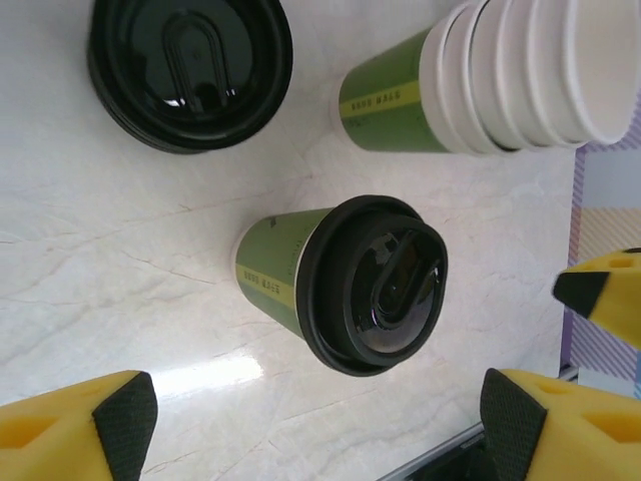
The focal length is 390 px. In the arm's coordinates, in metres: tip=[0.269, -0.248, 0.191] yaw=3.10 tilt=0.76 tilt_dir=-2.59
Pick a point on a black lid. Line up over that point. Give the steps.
Black lid: at (192, 74)
Where the gripper would land: (133, 289)
Offset right in the image ≈ 0.019 m
Offset up in the image ≈ 0.112 m
Image right, in the arm's axes = (cos(yaw), sin(yaw)) = (cos(3.10), sin(3.10)) = (-0.999, 0.042)
Image up, in the arm's axes = (-sin(yaw), cos(yaw)) = (-0.042, -0.999)
Move = offset right × image right + offset up × image up = 0.019 × (-0.999, 0.042) + 0.112 × (-0.042, -0.999) = (-0.024, -0.111) m
Target = tip + move = (0.269, -0.248) + (-0.024, -0.111) = (0.245, -0.359) m
Distance to move = √((-0.024)² + (-0.111)²) = 0.114 m
Lined up before moving (within 0.02 m)? 0.114 ≥ 0.02, so no
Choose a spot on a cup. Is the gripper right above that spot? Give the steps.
Cup: at (351, 276)
Where the gripper would land: (133, 289)
Offset right in the image ≈ 0.056 m
Offset up in the image ≈ 0.016 m
Image right, in the arm's axes = (cos(yaw), sin(yaw)) = (cos(3.10), sin(3.10)) = (-0.999, 0.042)
Image up, in the arm's axes = (-sin(yaw), cos(yaw)) = (-0.042, -0.999)
Move = offset right × image right + offset up × image up = 0.056 × (-0.999, 0.042) + 0.016 × (-0.042, -0.999) = (-0.057, -0.014) m
Target = tip + move = (0.269, -0.248) + (-0.057, -0.014) = (0.212, -0.262) m
Distance to move = √((-0.057)² + (-0.014)²) = 0.059 m
Lined up (within 0.02 m)? 0.059 ≥ 0.02, so no
